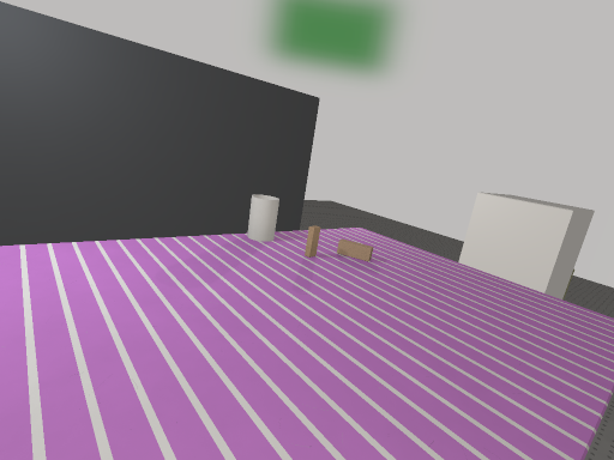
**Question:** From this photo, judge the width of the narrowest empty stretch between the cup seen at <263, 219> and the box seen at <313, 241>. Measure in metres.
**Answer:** 0.105

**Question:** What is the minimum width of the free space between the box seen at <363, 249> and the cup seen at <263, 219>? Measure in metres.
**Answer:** 0.149

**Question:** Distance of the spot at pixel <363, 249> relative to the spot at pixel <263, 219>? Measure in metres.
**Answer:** 0.229

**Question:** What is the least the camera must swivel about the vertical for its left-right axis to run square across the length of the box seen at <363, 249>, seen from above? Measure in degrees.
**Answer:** 68

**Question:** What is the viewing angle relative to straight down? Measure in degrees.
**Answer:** 77

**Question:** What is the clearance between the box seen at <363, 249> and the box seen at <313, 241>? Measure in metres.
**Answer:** 0.065

